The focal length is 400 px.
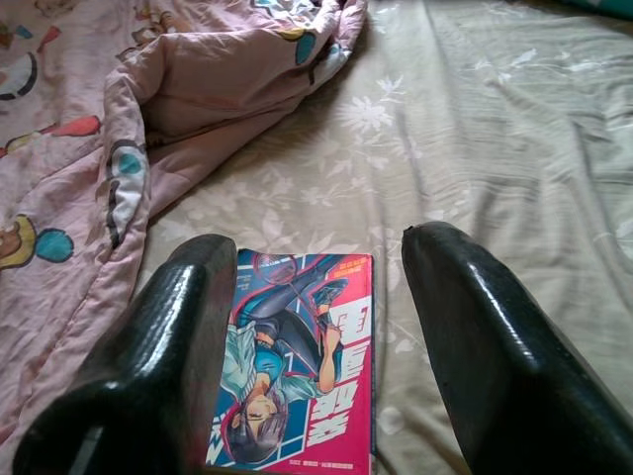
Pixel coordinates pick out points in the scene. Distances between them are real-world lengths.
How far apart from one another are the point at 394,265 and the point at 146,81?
1.312 feet

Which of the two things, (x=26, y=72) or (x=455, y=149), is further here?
(x=26, y=72)

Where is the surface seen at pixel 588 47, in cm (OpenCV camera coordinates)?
(49.2, -33.8, 70.9)

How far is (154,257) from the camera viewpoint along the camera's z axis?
467mm

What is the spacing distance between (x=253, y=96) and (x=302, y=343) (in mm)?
372

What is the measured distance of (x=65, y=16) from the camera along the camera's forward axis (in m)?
0.826

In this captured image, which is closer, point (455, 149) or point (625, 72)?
point (455, 149)

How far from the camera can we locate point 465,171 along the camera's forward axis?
0.525 meters

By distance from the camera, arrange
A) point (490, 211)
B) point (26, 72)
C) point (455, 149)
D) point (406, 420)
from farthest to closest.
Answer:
point (26, 72)
point (455, 149)
point (490, 211)
point (406, 420)

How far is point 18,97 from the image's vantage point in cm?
69.9

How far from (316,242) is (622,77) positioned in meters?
0.592

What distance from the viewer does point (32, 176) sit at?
0.495 metres

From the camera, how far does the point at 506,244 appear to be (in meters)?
0.443

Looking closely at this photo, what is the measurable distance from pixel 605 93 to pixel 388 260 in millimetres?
490

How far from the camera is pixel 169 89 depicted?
54.3 centimetres

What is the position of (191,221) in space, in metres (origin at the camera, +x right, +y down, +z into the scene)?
(-0.158, -0.018, 0.508)

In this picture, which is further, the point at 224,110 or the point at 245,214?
the point at 224,110

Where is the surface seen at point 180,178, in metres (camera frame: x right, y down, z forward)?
(-0.180, -0.076, 0.534)

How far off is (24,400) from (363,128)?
1.692ft

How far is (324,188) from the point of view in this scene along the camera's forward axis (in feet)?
1.735

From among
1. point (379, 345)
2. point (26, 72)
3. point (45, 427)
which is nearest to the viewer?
point (45, 427)

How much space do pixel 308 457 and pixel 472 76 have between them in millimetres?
636

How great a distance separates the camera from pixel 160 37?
517 mm
